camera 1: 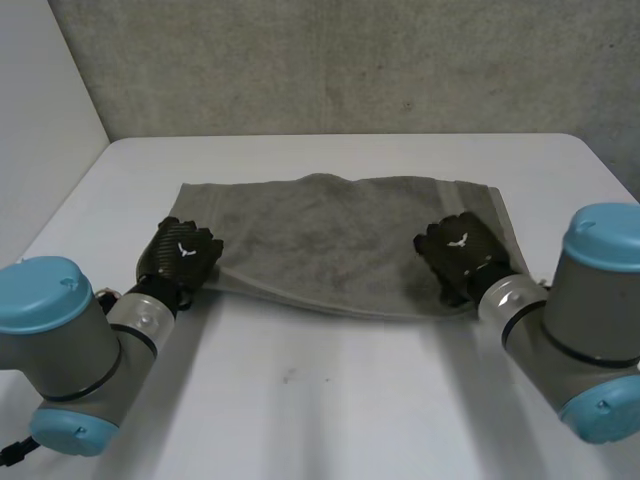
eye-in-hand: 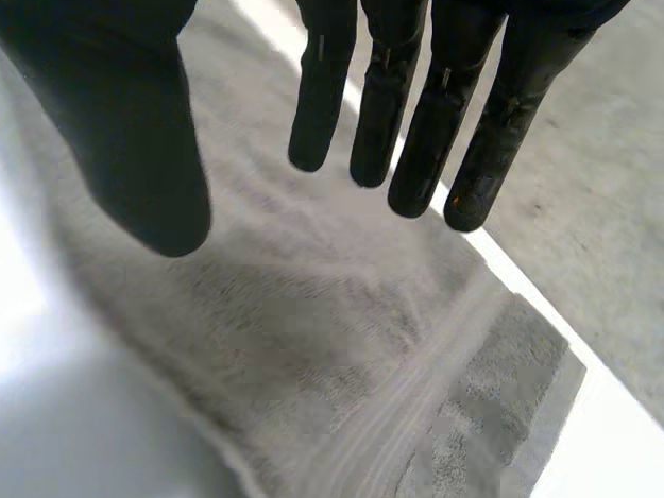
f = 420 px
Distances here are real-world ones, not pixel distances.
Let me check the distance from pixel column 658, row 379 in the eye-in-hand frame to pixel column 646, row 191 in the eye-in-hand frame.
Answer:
Close to 25 cm.
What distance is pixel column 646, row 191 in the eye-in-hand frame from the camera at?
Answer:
Roughly 53 cm from the viewpoint.
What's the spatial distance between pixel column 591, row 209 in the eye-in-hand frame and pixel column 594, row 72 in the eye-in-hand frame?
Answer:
Looks like 18 cm.
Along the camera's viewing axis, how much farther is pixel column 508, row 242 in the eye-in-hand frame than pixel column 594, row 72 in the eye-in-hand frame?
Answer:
The gap is 9 cm.
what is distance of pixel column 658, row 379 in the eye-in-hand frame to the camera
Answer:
Roughly 56 cm from the viewpoint.
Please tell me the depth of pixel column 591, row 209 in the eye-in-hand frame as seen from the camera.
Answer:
About 57 cm.
